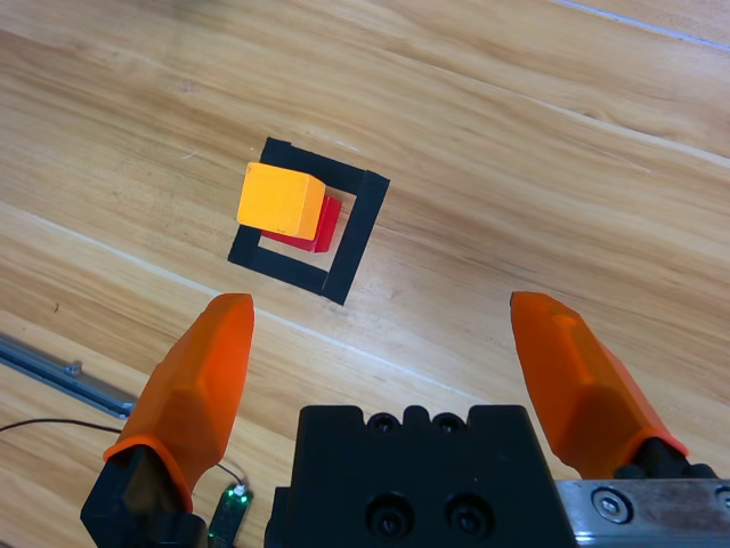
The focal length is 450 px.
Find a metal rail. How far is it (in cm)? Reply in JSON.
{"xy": [57, 378], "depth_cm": 37.9}
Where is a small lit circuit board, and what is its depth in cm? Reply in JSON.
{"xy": [230, 505], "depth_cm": 36.5}
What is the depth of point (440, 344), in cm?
33.9
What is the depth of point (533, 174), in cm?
31.9
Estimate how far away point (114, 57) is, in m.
0.36
